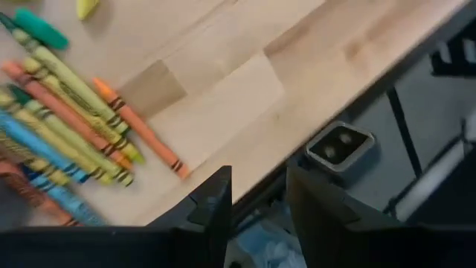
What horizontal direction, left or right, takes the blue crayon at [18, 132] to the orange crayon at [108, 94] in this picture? right
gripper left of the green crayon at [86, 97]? no
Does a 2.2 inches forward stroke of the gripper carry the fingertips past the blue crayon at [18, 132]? yes
